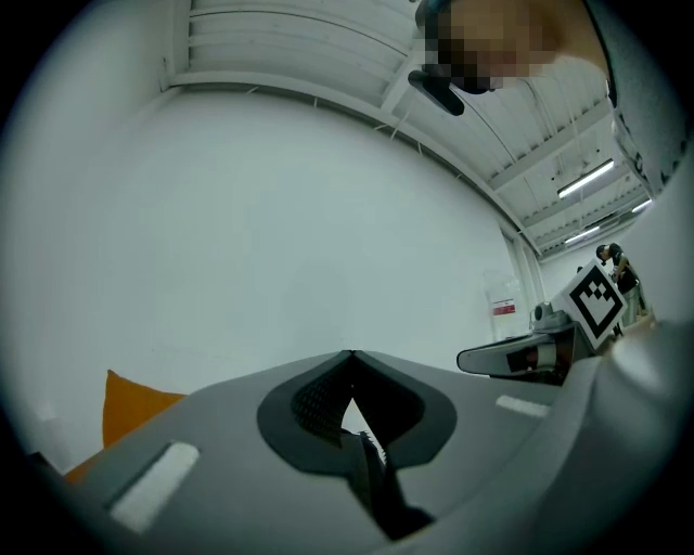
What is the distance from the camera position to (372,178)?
90.9cm

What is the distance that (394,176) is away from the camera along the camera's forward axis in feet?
3.32

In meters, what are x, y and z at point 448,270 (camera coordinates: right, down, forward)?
(0.626, -0.038, 0.932)

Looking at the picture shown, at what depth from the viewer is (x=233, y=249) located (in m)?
0.49

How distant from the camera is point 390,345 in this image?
63.0 cm

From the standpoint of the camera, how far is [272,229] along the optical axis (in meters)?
0.57

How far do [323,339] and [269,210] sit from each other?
53.5 centimetres

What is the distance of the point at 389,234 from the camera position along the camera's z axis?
81.1cm

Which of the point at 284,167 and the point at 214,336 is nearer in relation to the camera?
the point at 214,336

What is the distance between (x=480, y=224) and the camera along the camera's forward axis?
4.742 feet

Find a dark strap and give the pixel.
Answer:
[373,481]

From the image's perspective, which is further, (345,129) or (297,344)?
(345,129)

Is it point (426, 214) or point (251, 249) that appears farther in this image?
point (426, 214)

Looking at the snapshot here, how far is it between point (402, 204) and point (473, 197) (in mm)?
1493

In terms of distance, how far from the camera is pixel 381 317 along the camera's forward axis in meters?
0.65

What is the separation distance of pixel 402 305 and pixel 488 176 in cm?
241.4

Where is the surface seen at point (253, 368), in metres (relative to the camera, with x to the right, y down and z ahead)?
(-0.291, 0.281, 0.421)

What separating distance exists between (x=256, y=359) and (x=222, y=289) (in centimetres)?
24.4
